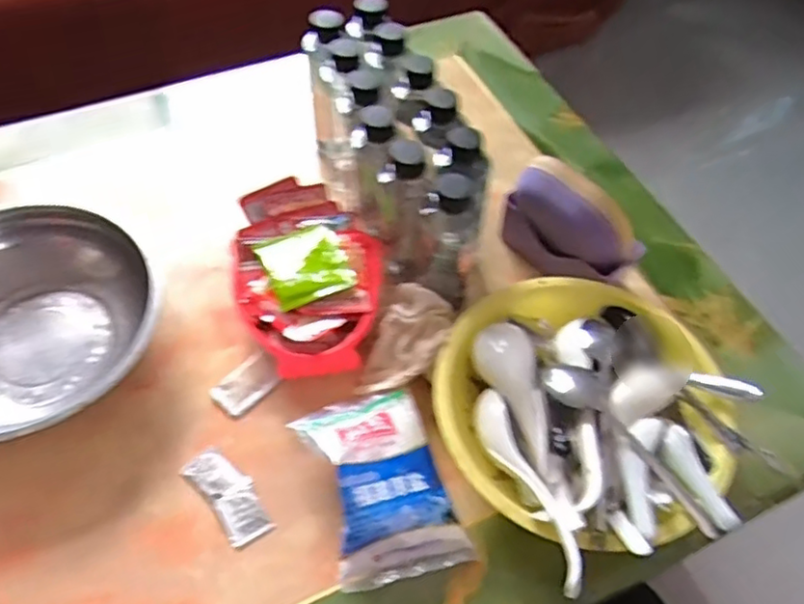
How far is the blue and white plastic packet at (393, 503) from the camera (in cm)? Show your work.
Opposite edges: (354, 400), (410, 578)
Physical size ≈ 15.8 cm
Size in the image = √((410 − 354)² + (578 − 400)²) = 187 px
Focal length ≈ 660 px
Depth = focal length × physical size ÷ size in the image = 660 × 15.8 ÷ 187 = 55.8 cm
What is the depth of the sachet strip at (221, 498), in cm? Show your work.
Opposite edges: (199, 454), (259, 537)
Physical size ≈ 8.9 cm
Size in the image = √((259 − 199)² + (537 − 454)²) = 102 px
Depth = focal length × physical size ÷ size in the image = 660 × 8.9 ÷ 102 = 57.6 cm
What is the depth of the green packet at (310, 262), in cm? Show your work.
Opposite edges: (267, 282), (346, 252)
Physical size ≈ 8.3 cm
Size in the image = √((346 − 267)² + (282 − 252)²) = 85 px
Depth = focal length × physical size ÷ size in the image = 660 × 8.3 ÷ 85 = 64.4 cm
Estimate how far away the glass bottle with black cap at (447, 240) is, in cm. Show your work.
Opposite edges: (457, 173), (442, 297)
Physical size ≈ 11.7 cm
Size in the image = √((457 − 442)² + (297 − 173)²) = 125 px
Depth = focal length × physical size ÷ size in the image = 660 × 11.7 ÷ 125 = 61.8 cm
